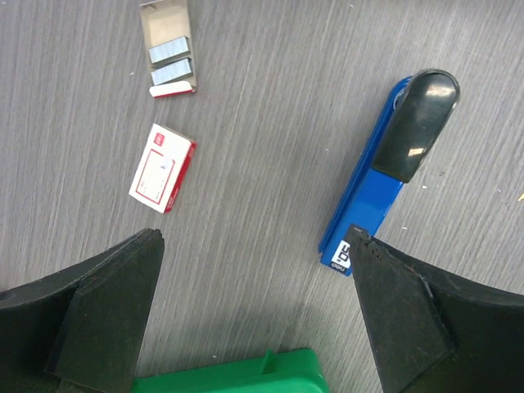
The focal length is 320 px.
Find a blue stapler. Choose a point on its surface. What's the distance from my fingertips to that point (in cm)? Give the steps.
Where the fingertips would meet: pixel (255, 237), depth ≈ 14.9 cm
Blue stapler: pixel (421, 102), depth ≈ 17.6 cm
Forward = object depth - fingertip depth = 17.6 - 14.9 = 2.7 cm
Right of the fingertips ≈ 9.1 cm
Down from the fingertips ≈ -7.1 cm
Total distance = √(forward² + right² + down²) = √(2.7² + 9.1² + (-7.1)²) = 11.9 cm
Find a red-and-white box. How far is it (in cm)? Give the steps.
Position in the image: (168, 151)
Opposite edges: (147, 204), (175, 133)
Apparent size = √((175 - 147)² + (204 - 133)²) = 76 px
Actual size ≈ 6.9 cm
Distance from the camera = focal length · actual size / apparent size = 320 · 6.9 / 76 = 29.1 cm
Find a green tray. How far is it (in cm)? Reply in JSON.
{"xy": [293, 372], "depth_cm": 23.0}
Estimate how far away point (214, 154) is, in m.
0.276
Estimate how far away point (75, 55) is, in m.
0.295
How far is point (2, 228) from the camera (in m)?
0.344
